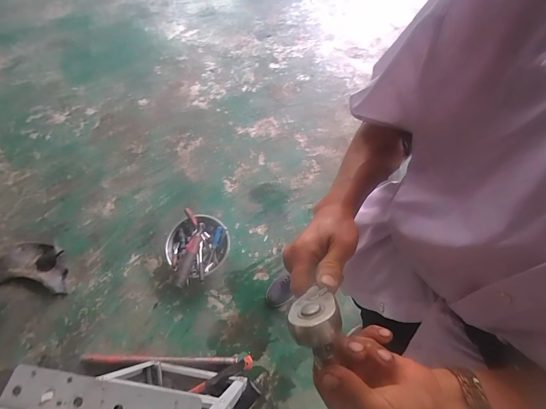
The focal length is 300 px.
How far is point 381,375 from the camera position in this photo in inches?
10.64

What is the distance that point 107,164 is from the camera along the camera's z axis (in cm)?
150.5

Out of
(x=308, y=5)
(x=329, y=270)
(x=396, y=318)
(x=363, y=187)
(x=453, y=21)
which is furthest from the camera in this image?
(x=308, y=5)

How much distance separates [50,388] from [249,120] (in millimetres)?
1416

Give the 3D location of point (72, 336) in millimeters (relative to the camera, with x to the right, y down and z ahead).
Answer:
(-796, 527, 1189)

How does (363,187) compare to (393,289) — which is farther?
(393,289)

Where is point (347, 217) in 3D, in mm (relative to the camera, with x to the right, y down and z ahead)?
(85, 15, 341)

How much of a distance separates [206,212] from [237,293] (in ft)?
1.31

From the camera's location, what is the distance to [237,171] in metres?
1.52

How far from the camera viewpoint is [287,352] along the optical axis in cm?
119.0

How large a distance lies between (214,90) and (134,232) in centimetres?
90.0

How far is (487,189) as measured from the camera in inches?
9.51

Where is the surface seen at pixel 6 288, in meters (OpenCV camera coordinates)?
(-1.091, 0.344, 1.225)

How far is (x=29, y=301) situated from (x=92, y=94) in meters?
1.10

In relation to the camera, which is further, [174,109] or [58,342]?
[174,109]

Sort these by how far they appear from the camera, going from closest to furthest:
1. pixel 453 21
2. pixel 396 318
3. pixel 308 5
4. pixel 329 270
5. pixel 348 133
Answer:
pixel 453 21, pixel 329 270, pixel 396 318, pixel 348 133, pixel 308 5

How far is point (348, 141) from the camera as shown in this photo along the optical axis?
1.57 meters

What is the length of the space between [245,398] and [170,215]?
2.752 ft

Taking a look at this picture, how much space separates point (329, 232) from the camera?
31.0 cm

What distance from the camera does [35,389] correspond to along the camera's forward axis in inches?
19.97

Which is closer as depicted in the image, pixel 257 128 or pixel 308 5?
pixel 257 128

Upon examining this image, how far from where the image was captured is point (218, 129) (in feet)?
5.32

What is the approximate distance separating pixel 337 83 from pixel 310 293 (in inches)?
65.36
